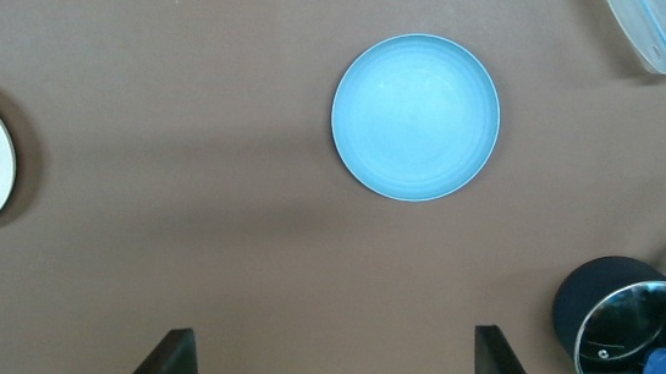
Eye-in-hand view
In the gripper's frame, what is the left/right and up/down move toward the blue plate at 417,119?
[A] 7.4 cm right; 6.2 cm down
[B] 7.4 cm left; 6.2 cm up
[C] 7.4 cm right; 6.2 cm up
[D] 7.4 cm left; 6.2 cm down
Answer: [C]
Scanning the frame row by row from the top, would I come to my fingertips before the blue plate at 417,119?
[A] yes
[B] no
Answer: [B]
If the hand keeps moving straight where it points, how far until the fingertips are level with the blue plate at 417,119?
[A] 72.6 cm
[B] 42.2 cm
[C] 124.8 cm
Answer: [B]
